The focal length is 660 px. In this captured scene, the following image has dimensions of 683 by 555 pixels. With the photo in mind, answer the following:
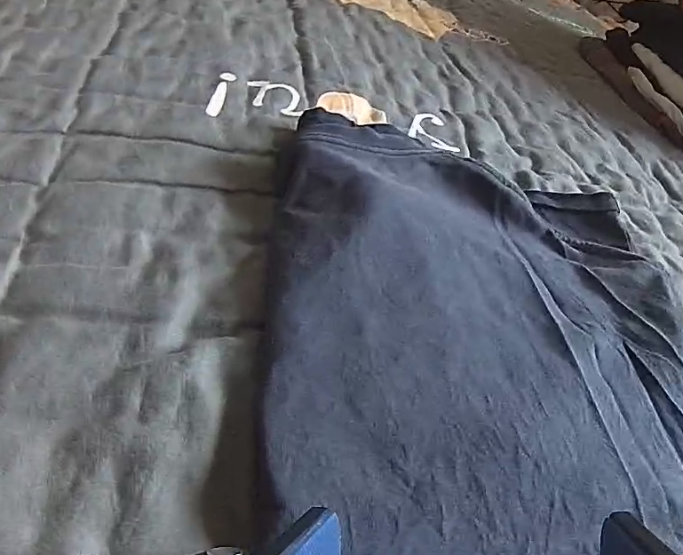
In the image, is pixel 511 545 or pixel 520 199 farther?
pixel 520 199

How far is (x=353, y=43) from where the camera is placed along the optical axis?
2.095 feet

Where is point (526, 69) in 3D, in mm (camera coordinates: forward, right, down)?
(757, 213, -257)

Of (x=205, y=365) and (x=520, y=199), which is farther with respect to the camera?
(x=520, y=199)

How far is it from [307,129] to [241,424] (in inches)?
8.54

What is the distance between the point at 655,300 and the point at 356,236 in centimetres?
17.9

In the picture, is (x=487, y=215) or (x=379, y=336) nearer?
(x=379, y=336)

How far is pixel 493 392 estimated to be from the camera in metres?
0.274

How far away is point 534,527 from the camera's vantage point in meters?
0.224

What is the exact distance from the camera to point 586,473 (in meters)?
0.246

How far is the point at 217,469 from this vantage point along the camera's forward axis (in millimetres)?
221

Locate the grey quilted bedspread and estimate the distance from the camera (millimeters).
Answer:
[9, 203], 303 millimeters

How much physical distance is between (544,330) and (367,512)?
142 millimetres

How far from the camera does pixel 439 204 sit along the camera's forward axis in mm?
381

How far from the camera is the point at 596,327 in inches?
13.01

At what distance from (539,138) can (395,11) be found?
1.098ft

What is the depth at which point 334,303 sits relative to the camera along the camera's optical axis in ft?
0.957

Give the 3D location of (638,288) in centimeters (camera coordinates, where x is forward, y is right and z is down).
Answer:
(37.0, 17.6, 0.4)

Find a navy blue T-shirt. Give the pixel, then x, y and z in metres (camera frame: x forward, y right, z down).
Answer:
[444, 381], at (0.274, 0.043, 0.043)
